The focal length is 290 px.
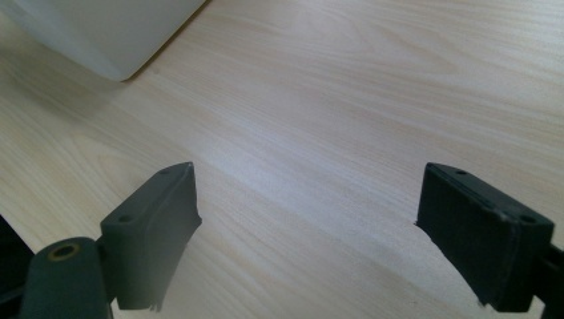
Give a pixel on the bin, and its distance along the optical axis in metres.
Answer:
(100, 32), 0.200 metres

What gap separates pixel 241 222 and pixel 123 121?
0.13 metres

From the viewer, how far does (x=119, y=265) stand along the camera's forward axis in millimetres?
65

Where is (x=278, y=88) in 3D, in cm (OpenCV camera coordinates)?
(-0.2, -5.0, 20.6)

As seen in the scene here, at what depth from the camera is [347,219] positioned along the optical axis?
15.7cm

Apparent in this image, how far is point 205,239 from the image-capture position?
168mm

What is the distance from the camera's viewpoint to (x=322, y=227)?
0.16 metres

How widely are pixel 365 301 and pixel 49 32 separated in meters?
0.27

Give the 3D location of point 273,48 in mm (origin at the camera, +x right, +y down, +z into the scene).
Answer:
(-6, -86, 224)

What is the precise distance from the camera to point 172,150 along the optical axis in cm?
20.0

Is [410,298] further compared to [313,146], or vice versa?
[313,146]

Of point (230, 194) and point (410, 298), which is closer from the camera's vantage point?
point (410, 298)

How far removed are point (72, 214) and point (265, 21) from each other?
0.664 ft

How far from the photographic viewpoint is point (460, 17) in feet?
0.66

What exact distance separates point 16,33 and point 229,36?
248mm

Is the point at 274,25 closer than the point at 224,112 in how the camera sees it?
No

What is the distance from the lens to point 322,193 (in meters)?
0.17

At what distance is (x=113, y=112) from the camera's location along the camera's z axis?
0.23 meters
